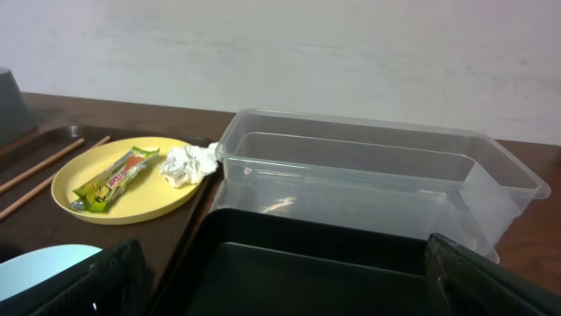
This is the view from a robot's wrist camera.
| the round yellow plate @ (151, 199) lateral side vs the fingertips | left |
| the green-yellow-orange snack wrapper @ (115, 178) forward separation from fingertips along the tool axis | 24.2 centimetres |
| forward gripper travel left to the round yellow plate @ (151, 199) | 22.5 centimetres |
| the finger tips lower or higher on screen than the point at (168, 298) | higher |
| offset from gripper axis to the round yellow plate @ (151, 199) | 15.9 centimetres to the left and 12.4 centimetres down |
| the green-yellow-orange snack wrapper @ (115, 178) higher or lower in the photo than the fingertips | higher |
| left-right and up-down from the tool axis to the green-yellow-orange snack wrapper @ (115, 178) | 20.8 centimetres to the left and 10.3 centimetres down |
